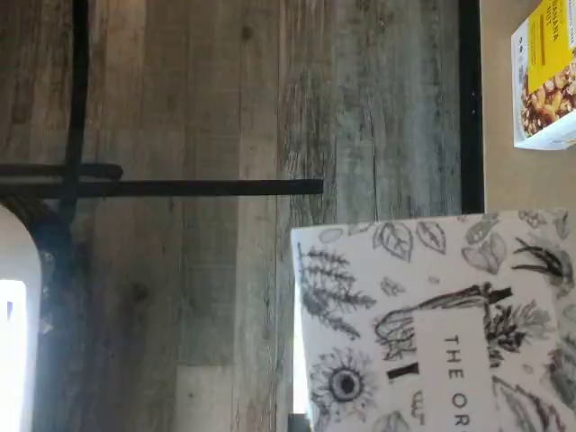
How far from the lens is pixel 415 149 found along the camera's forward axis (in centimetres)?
67.0

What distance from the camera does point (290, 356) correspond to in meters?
0.63

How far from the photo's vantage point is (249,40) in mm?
681

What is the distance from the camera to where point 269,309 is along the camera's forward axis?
2.076ft

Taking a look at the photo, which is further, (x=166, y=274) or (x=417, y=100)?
(x=417, y=100)

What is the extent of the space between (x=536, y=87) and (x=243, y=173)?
33.1cm

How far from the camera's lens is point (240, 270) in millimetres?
638

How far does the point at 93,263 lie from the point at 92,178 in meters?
0.10

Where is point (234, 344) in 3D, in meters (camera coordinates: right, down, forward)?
(-0.070, 0.136, 0.625)

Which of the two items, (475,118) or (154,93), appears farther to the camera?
(154,93)

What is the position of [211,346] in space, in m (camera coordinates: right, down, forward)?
(-0.097, 0.138, 0.624)

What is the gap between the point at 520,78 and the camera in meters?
0.58

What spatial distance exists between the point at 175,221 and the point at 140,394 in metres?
0.20

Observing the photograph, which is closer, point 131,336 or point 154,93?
point 131,336

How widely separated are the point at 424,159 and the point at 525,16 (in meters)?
0.19

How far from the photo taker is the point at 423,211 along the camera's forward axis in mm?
660

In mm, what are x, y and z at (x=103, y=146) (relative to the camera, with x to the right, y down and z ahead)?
(-231, -95, 653)

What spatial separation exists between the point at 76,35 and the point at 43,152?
15.3cm

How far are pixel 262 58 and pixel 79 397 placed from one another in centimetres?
45.1

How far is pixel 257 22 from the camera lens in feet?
2.25

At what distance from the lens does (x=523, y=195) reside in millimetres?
588
